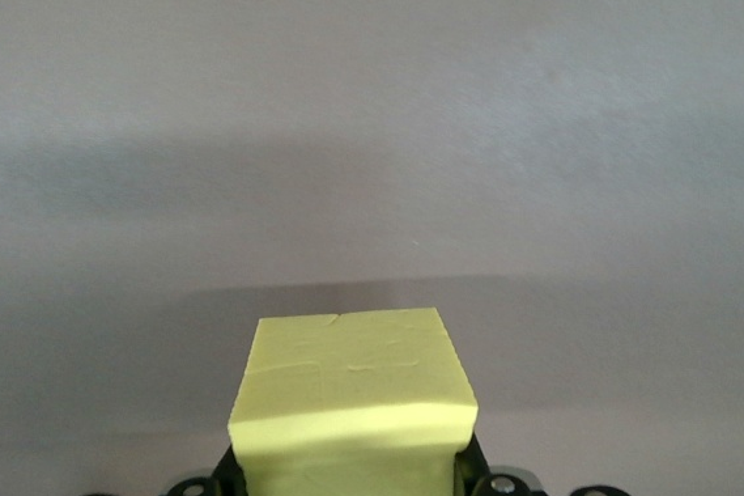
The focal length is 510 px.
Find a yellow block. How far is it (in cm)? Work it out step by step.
Pixel: (355, 414)
Edges: (230, 437), (470, 437)
Span in pixels = 470 − 230 = 240 px
Actual span ≈ 6.1 cm
Distance = focal length × actual span / span in pixels = 510 × 6.1 / 240 = 13.0 cm
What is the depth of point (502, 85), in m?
0.224
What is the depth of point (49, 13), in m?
0.209
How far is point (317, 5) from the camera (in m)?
0.214
